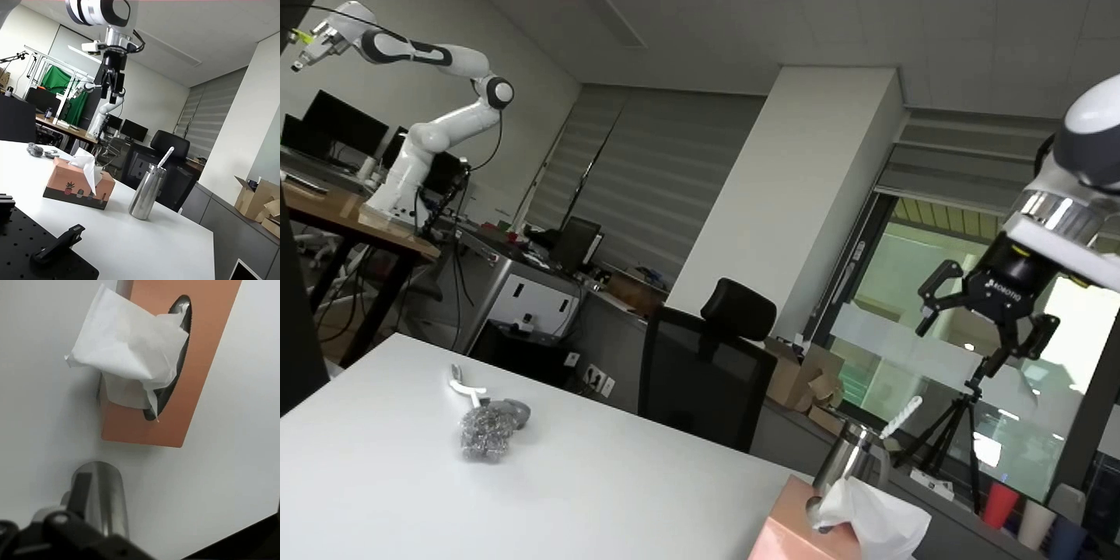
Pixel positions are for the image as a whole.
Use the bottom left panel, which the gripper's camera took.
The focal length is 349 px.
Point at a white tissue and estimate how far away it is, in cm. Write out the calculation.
Location: (126, 342)
Endpoints: (79, 334), (176, 367)
Span in the image = √((176 - 79)² + (367 - 334)²) = 102 px
Physical span ≈ 10.1 cm
Depth = focal length · physical span / span in the image = 349 · 10.1 / 102 = 34.6 cm
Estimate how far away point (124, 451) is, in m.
0.639
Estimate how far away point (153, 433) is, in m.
0.474
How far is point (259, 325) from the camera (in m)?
0.531
